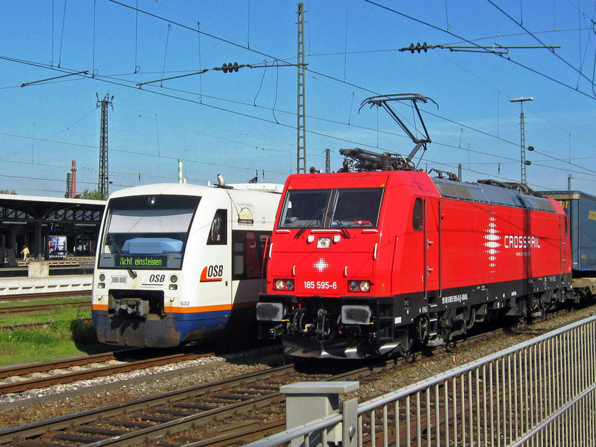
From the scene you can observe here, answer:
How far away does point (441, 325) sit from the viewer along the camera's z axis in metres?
13.5

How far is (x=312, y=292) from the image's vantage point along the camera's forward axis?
12.0 meters

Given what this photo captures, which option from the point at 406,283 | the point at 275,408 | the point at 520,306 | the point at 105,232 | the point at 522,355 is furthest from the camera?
the point at 520,306

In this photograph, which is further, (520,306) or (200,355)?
(520,306)

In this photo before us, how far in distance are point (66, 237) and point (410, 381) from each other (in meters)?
50.9

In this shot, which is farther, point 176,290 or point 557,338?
point 176,290

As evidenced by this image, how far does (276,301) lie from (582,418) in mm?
8300

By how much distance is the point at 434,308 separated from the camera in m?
12.9

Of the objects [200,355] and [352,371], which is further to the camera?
[200,355]

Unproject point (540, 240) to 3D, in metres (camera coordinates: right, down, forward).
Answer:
(6.51, 0.46, 18.70)

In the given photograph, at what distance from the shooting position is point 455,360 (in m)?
13.2

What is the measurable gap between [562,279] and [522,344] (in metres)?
18.5

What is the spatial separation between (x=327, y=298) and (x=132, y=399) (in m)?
3.45

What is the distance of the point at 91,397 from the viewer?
35.7 feet

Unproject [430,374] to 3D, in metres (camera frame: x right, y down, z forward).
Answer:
(2.26, 2.58, 12.05)

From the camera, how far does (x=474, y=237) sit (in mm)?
14423

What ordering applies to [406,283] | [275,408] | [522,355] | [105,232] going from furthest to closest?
[105,232], [406,283], [275,408], [522,355]

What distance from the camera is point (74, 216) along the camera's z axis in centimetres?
4194

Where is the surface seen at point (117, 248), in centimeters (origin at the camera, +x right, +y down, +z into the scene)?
(-348, 48, 1397)

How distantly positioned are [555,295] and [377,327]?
11.2m

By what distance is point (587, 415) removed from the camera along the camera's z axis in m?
4.38

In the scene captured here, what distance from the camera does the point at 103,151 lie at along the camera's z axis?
188 feet

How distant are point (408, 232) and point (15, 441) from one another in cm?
670
